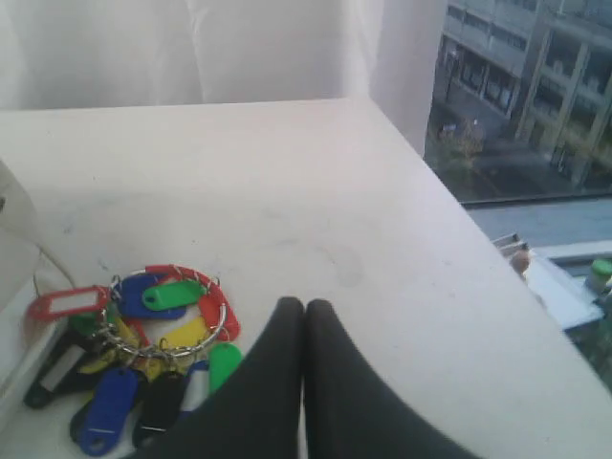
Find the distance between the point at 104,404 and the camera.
About 11.2 inches from the camera.
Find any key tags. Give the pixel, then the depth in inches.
144,349, 12.4 inches
